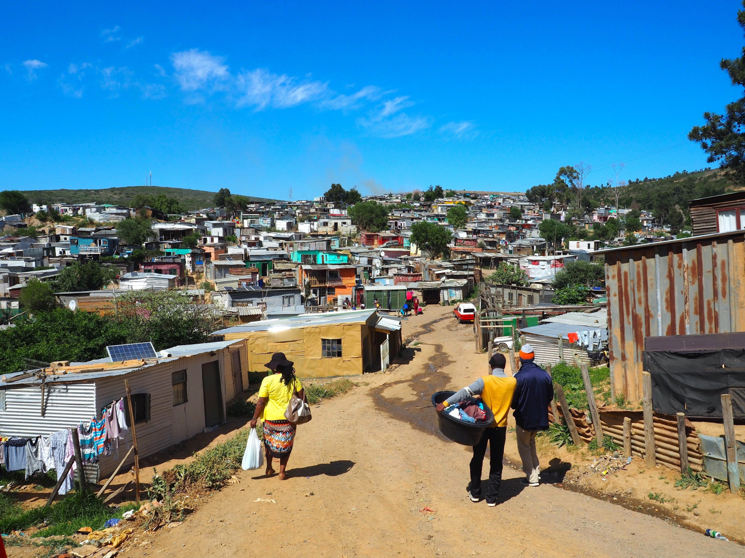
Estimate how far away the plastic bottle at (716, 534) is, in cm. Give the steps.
Edge pixels: (704, 531), (728, 539)
Real size: about 25.1 cm
Apparent size = sqrt((728 - 704)^2 + (539 - 531)^2) = 25 px
Focal length: about 500 px
Distance = focal length * real size / apparent size = 500 * 25.1 / 25 = 502.0 cm
